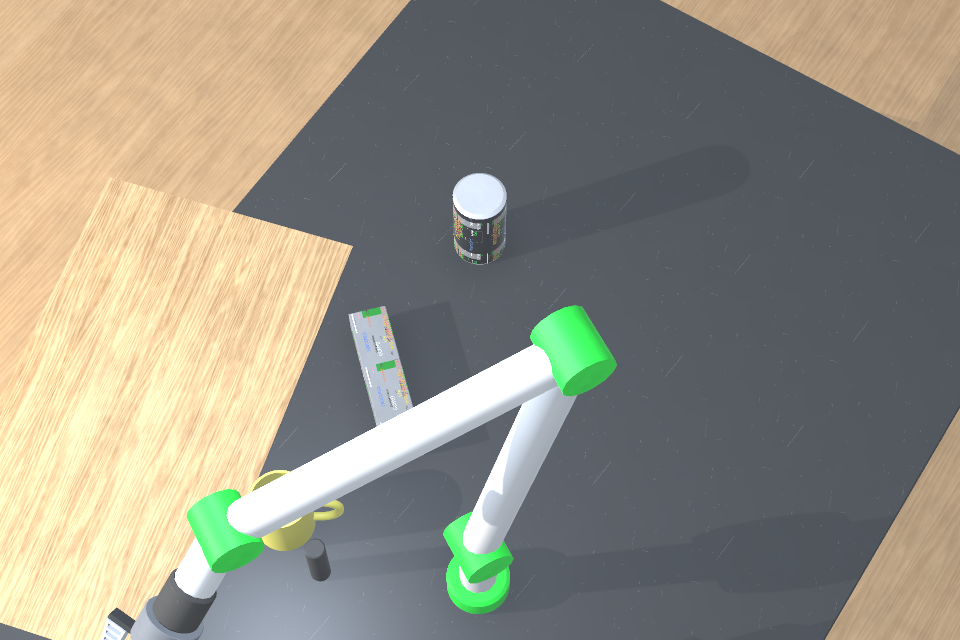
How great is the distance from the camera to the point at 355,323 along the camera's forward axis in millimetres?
2087

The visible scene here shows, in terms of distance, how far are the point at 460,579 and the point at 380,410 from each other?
232 mm

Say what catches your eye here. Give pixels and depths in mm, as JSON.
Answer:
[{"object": "can", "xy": [479, 218], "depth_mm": 2058}, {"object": "box", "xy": [380, 364], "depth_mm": 2061}]

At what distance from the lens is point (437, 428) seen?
1544mm

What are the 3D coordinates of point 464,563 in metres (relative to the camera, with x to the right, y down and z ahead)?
(-0.017, 0.263, 1.831)

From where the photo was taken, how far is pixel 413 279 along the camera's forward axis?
215.5 centimetres

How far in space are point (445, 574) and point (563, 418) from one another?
0.454 meters

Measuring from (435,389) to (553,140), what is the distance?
15.48 inches

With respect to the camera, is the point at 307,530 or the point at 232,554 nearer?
the point at 232,554

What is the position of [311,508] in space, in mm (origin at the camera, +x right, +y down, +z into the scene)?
(-159, 178, 1600)

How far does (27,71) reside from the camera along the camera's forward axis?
3.055 metres

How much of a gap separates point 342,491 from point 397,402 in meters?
0.456

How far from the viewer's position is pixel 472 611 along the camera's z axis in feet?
6.383

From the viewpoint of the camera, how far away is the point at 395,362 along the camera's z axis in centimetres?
206.3

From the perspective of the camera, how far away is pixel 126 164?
296.6cm

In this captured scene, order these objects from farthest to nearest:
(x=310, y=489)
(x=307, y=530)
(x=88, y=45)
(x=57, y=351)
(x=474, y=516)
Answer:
1. (x=88, y=45)
2. (x=57, y=351)
3. (x=307, y=530)
4. (x=474, y=516)
5. (x=310, y=489)

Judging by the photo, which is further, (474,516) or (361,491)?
(361,491)

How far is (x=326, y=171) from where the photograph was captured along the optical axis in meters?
2.228
